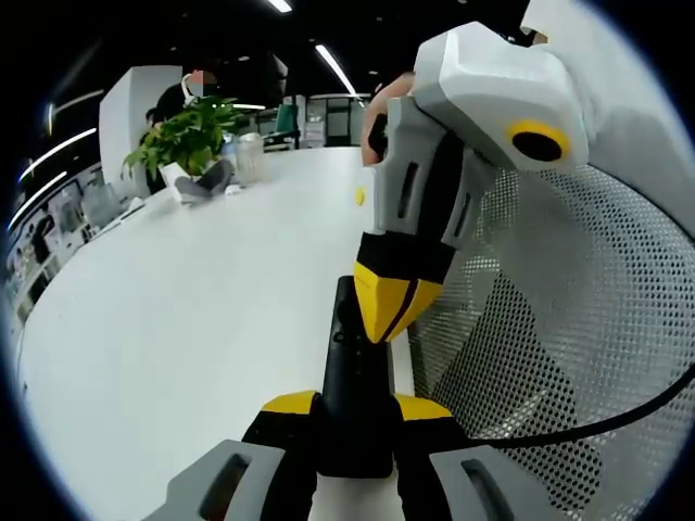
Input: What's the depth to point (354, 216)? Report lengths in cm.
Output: It's 34.2 cm away.
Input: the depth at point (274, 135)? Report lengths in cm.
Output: The camera is 130.1 cm from point (274, 135).
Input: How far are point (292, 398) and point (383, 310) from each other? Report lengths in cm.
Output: The distance is about 6.4 cm.
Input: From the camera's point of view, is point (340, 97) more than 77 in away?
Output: yes
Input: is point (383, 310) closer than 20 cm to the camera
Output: yes
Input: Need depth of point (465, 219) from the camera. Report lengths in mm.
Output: Close to 120 mm.
